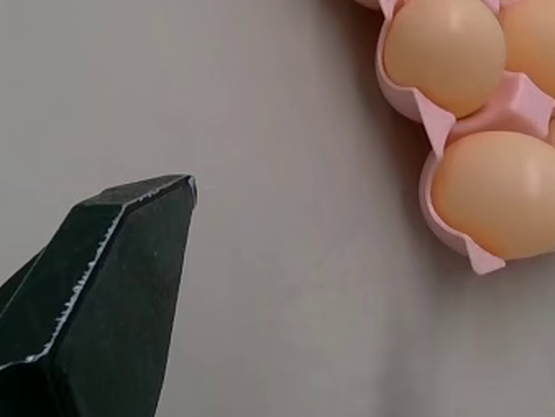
Operator: Which is the far one, the surface at 146,125 or the surface at 334,71?
Robot: the surface at 334,71
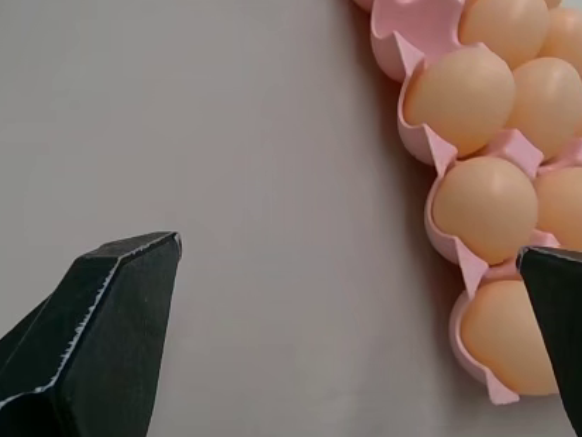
Operator: Which is the far one, the surface at 381,3 or the surface at 499,209?
Robot: the surface at 381,3
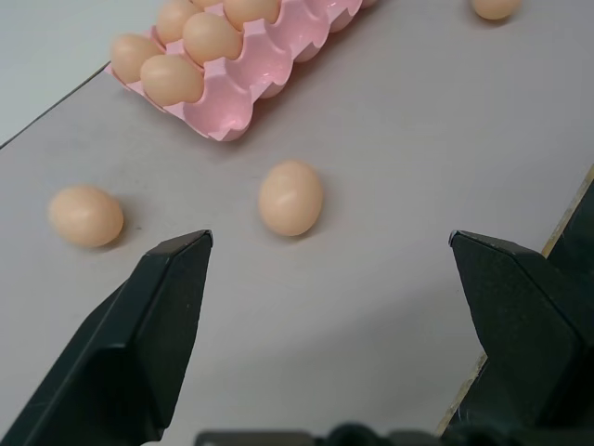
Operator: Which is the far one, the surface at 312,72 or the surface at 363,264?
Robot: the surface at 312,72
